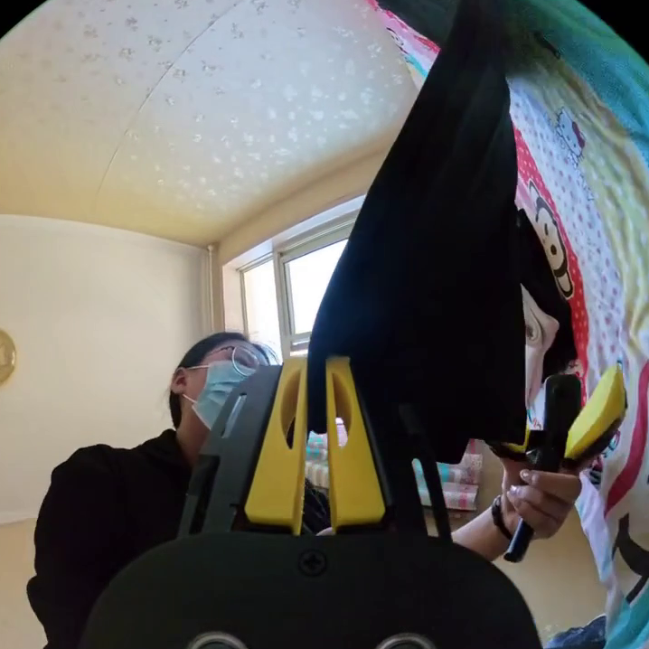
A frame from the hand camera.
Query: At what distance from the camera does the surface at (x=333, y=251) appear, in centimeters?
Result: Its depth is about 191.2 cm.
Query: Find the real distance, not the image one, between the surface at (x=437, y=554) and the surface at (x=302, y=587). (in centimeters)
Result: Looks like 3.1 cm.
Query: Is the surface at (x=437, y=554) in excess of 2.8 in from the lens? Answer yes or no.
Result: No.
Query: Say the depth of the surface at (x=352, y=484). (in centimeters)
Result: The camera is 6.1 cm from the surface at (x=352, y=484).
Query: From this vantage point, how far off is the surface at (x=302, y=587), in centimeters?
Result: Somewhere near 3.2 cm.
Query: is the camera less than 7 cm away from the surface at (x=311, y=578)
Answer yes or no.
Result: Yes.
